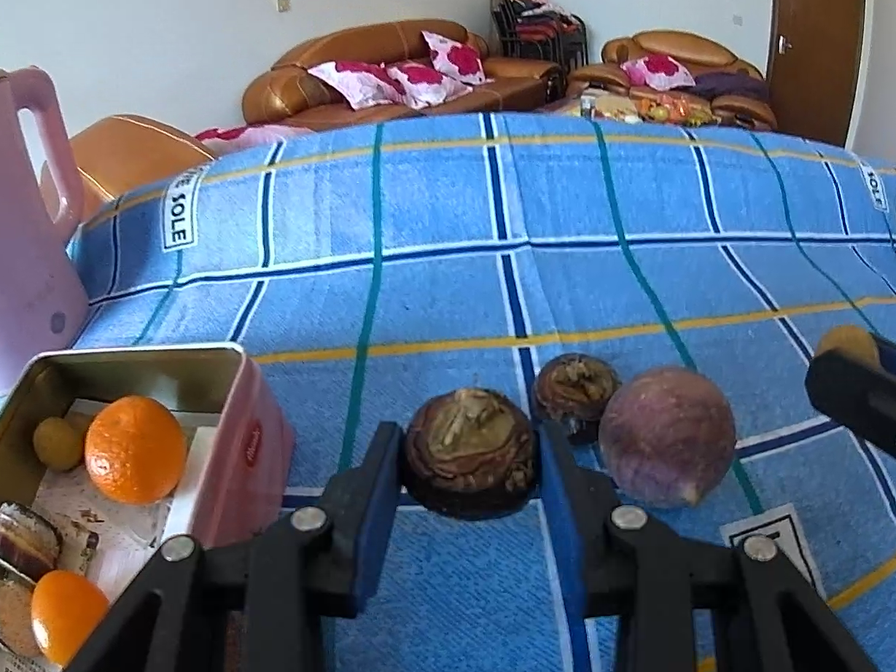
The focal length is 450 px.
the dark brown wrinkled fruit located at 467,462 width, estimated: 3.3 centimetres
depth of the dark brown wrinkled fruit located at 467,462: 10.2 centimetres
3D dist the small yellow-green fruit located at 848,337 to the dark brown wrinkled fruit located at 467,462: 11.5 centimetres
